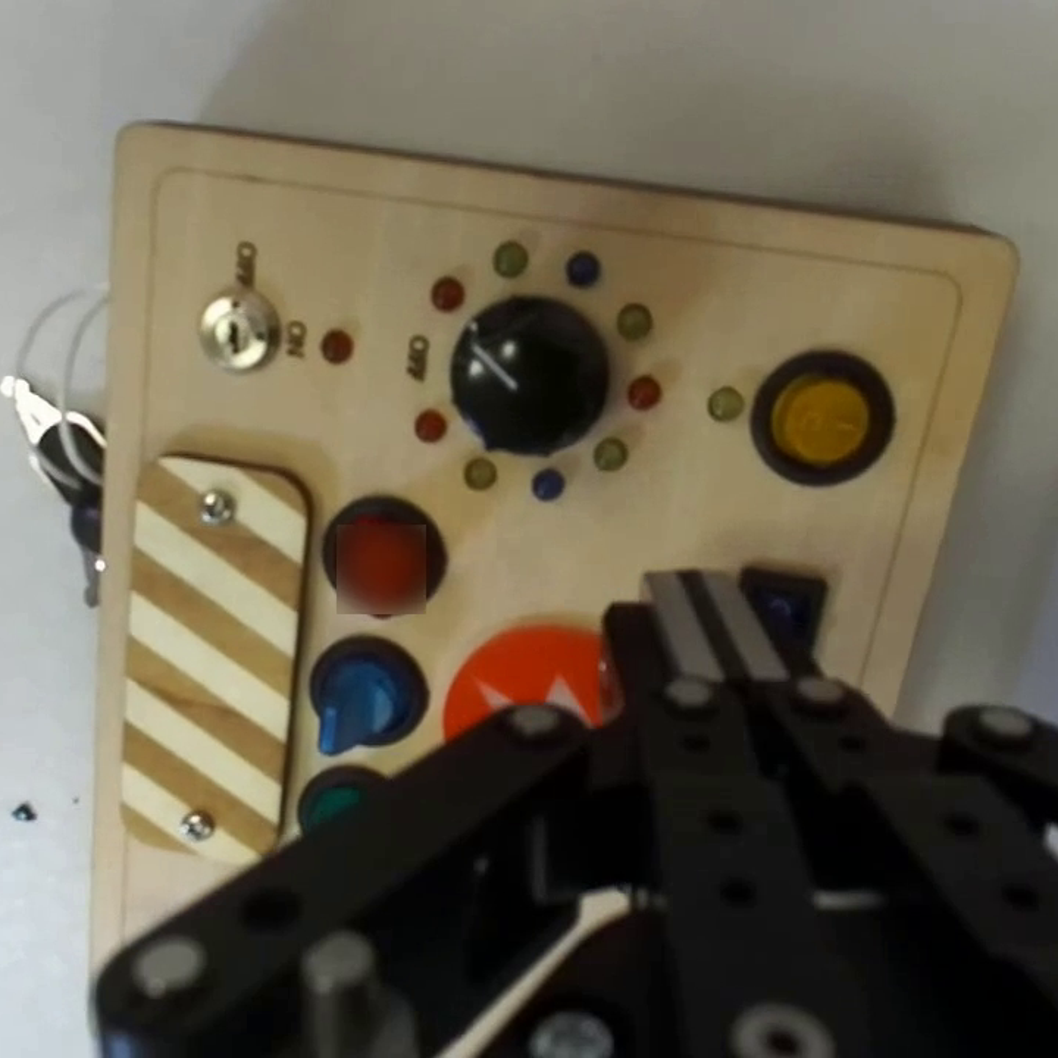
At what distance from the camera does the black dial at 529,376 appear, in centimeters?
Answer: 17.4 centimeters from the camera.
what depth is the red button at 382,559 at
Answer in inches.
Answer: I'd say 7.6 inches.
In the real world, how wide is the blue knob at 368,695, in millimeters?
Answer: Approximately 22 millimeters.
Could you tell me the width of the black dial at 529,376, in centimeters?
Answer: Looks like 2.6 centimeters.
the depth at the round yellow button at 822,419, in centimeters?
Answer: The depth is 17.8 centimeters.
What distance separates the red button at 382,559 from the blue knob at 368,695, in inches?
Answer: About 1.0 inches apart.
